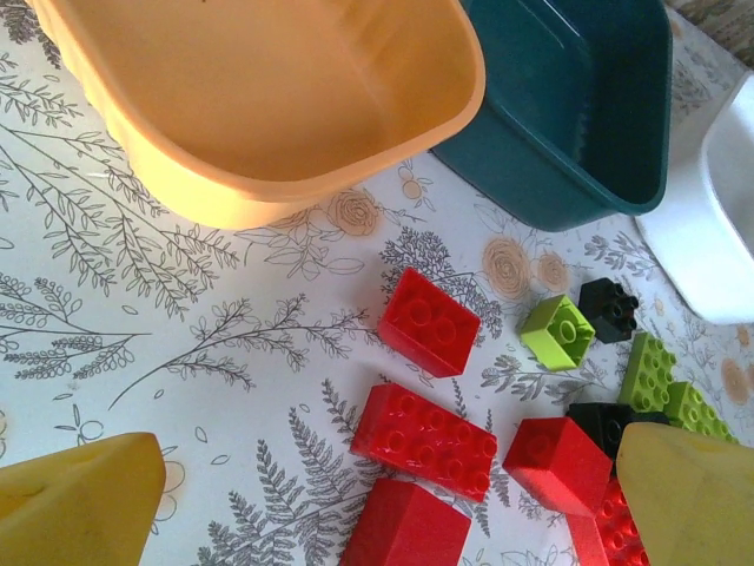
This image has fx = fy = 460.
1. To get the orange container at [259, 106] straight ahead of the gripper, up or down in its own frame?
Go up.
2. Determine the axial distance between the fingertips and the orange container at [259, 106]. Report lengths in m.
Close to 0.167 m.
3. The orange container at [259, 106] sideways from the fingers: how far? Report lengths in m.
I'd say 0.061 m left.
